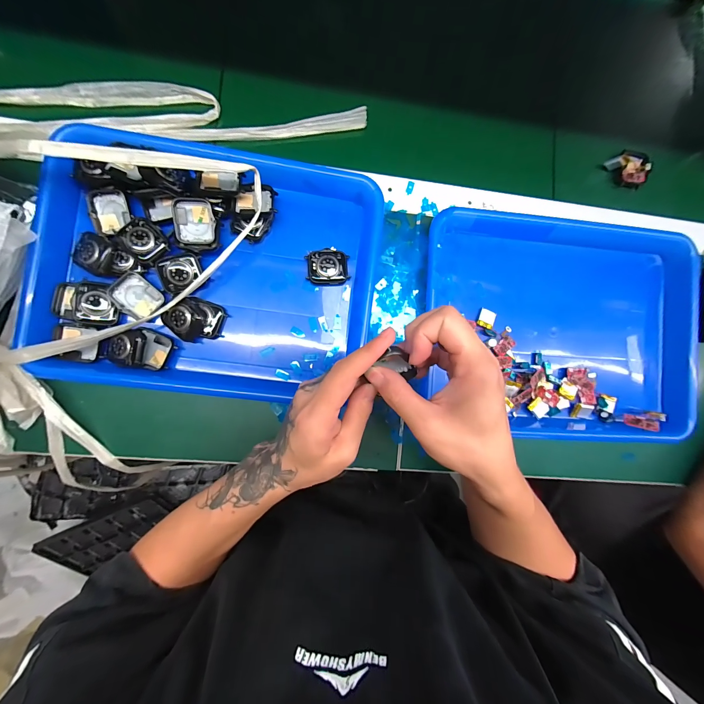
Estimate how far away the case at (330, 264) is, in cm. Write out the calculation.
Endpoints: (307, 266), (347, 266)
True size ≈ 4.5 cm
Size in pixels = 347 - 307 = 40 px
Focal length ≈ 300 px
Depth = focal length × true size / size in pixels = 300 × 4.5 / 40 = 33.8 cm
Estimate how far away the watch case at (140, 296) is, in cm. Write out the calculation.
Endpoints: (117, 279), (152, 313)
True size ≈ 5.0 cm
Size in pixels = √((152 - 117)² + (313 - 279)²) = 49 px
Depth = focal length × true size / size in pixels = 300 × 5.0 / 49 = 30.6 cm
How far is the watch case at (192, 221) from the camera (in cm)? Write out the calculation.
Endpoints: (194, 198), (194, 251)
True size ≈ 5.3 cm
Size in pixels = 251 - 198 = 53 px
Depth = focal length × true size / size in pixels = 300 × 5.3 / 53 = 30.0 cm
